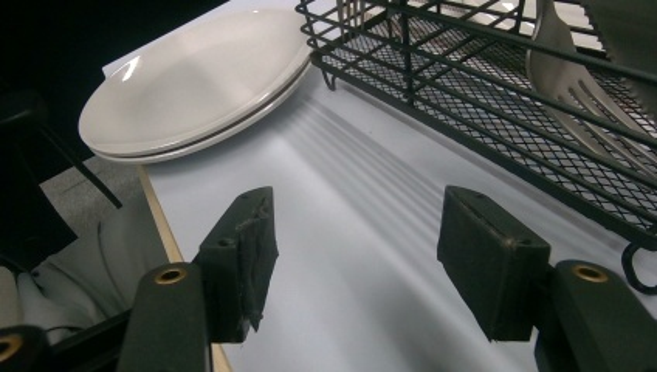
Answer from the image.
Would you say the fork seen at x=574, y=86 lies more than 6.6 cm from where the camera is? Yes
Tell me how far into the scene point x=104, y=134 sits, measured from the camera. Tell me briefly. Depth: 24.8 cm.
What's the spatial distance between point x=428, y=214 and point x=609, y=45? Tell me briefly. Looks like 8.8 cm.
